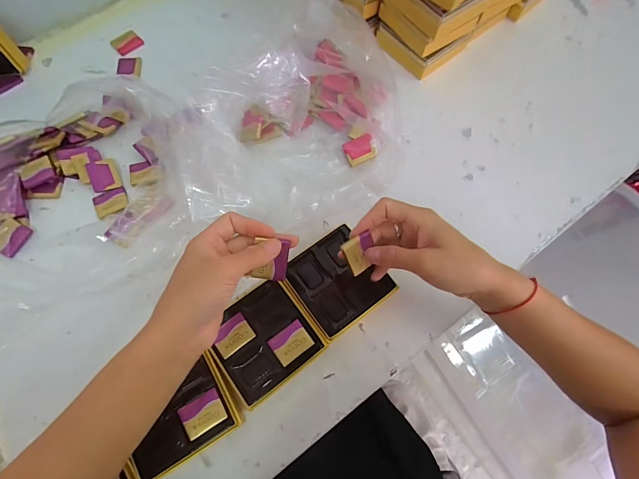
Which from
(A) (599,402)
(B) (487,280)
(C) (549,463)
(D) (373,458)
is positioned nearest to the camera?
(B) (487,280)

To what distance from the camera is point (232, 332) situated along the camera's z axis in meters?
0.341

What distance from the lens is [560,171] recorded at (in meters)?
0.448

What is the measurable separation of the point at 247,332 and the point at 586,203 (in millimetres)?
451

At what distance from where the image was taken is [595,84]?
1.658 ft

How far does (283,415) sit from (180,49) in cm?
53.7

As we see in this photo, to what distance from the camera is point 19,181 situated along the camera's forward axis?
1.320 ft

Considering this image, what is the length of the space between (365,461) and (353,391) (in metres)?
0.138

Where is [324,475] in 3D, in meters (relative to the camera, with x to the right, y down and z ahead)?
(0.007, 0.289, 0.409)

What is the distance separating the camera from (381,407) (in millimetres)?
501

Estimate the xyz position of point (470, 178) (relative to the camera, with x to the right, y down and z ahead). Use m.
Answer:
(0.200, -0.081, 0.442)

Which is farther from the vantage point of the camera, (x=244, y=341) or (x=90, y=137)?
(x=90, y=137)

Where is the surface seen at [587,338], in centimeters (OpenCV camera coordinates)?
(24.2, 8.9, 30.0)

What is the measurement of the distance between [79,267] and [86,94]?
22.8cm

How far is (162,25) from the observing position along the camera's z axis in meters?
0.532

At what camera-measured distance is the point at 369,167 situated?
0.429 meters

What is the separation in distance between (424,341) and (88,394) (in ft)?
1.014

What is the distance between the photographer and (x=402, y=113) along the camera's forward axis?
46.7cm

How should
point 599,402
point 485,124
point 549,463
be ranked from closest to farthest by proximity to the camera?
point 599,402 → point 485,124 → point 549,463

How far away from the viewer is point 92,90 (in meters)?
0.438

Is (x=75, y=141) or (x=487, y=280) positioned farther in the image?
(x=75, y=141)

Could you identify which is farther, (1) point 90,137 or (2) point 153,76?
(2) point 153,76

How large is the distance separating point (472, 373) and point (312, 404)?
552 millimetres
